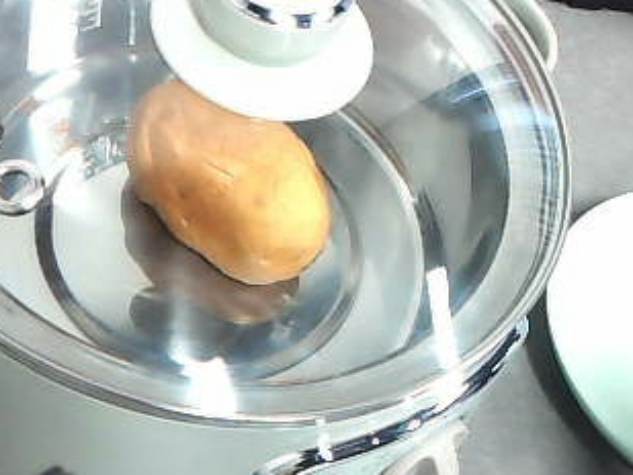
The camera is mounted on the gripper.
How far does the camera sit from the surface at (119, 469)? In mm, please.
291 millimeters or so.

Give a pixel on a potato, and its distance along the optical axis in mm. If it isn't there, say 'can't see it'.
(230, 179), 351 millimeters

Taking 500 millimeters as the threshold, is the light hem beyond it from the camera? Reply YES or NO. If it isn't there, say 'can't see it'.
can't see it

